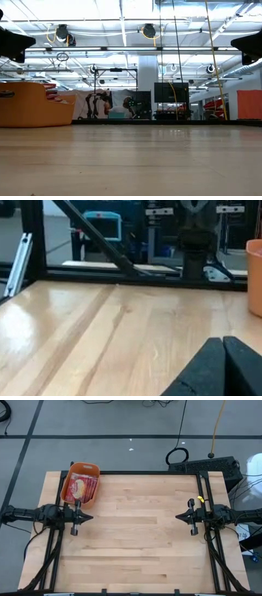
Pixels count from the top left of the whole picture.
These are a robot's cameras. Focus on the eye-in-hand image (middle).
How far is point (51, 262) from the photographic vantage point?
84.5 centimetres

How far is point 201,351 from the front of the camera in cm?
9.1

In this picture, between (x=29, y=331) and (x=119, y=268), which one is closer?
(x=29, y=331)

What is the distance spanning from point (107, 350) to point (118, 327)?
0.242ft

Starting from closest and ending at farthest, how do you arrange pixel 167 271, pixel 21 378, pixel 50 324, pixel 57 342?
pixel 21 378, pixel 57 342, pixel 50 324, pixel 167 271

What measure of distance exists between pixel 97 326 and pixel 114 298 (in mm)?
131

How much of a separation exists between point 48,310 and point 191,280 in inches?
11.92

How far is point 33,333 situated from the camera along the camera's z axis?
0.540 metres

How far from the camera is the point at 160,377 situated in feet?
1.362

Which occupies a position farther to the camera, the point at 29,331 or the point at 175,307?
the point at 175,307

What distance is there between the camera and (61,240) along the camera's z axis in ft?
11.777

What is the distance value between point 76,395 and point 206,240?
1.446ft

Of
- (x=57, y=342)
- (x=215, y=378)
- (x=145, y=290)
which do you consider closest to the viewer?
(x=215, y=378)

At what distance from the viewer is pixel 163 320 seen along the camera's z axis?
574mm

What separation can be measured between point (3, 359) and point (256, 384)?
1.462ft

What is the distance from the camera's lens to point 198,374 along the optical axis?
0.075 metres

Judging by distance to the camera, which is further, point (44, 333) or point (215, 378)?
point (44, 333)

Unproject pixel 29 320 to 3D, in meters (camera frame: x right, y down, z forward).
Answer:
(-0.163, 0.037, 0.581)

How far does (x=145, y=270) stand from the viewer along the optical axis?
79.3 cm

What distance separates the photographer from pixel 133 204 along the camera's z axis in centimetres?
261.1

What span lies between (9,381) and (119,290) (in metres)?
0.346

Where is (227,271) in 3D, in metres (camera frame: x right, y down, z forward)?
(0.219, -0.061, 0.731)

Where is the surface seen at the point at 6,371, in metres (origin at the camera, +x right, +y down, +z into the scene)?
(-0.149, 0.090, 0.437)
